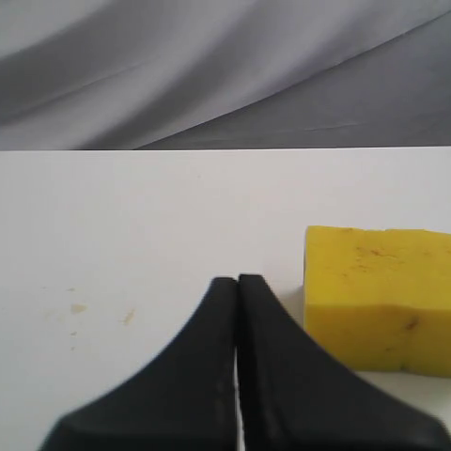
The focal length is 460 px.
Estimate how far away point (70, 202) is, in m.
0.57
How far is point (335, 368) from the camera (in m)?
0.08
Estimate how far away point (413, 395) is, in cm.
31.7
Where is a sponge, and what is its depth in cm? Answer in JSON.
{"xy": [395, 297], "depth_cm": 30.8}
